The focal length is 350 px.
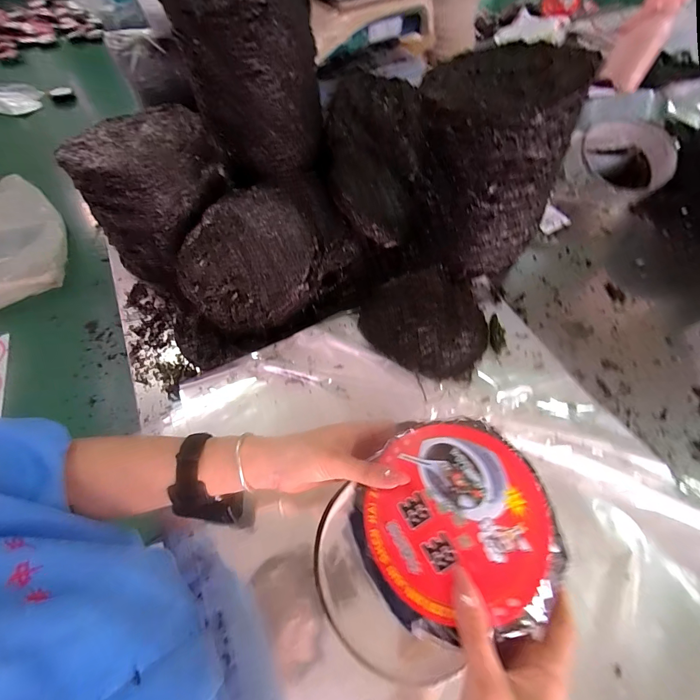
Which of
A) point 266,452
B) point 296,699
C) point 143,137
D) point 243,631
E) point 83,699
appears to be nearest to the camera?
point 83,699

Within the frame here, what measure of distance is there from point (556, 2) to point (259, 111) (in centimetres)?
166.2

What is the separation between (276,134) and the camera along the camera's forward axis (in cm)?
55.6

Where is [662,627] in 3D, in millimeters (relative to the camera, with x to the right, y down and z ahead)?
(321, 285, 395)

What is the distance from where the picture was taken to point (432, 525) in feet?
0.95

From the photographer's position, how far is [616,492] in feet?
1.41

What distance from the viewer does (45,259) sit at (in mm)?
1382

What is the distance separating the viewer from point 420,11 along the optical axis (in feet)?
2.24

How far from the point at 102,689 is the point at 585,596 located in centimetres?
44.5

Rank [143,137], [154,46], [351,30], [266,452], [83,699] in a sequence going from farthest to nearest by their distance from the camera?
1. [154,46]
2. [351,30]
3. [143,137]
4. [266,452]
5. [83,699]

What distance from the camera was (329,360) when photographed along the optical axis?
0.51 m

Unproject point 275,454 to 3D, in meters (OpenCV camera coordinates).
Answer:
(-0.071, 0.096, 0.325)

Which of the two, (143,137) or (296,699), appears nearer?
(143,137)

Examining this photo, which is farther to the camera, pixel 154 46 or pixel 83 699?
pixel 154 46

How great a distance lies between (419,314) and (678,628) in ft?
1.43

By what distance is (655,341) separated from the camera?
57.4 cm

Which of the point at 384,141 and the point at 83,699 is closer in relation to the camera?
the point at 83,699

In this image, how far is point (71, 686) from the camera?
186 millimetres

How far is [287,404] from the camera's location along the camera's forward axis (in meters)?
0.49

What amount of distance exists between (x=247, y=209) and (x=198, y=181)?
0.329 feet

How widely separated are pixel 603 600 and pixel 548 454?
14.8 cm

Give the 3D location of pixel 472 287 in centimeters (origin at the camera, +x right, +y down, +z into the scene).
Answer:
(20.3, -10.7, 60.0)

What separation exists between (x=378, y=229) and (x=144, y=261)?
15.92 inches
